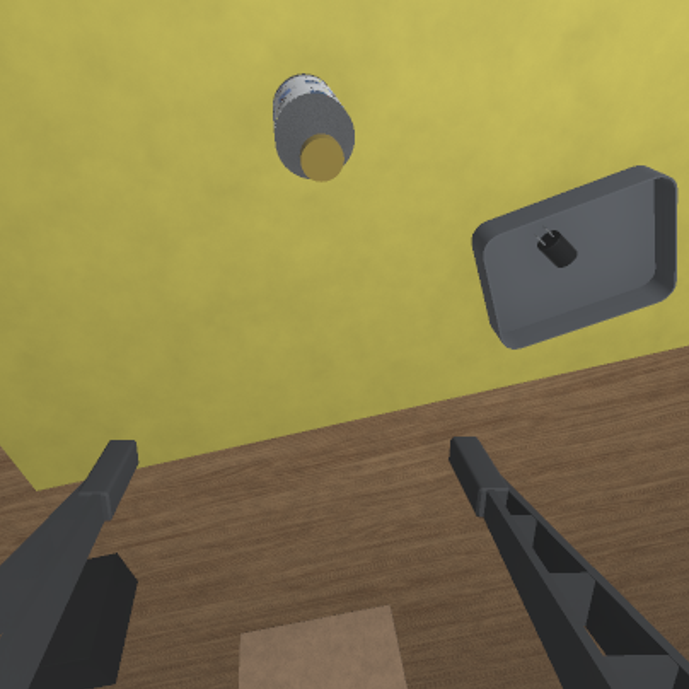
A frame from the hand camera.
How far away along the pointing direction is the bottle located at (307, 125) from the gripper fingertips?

It's 28.6 cm.

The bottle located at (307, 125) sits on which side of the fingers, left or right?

Right, I think.

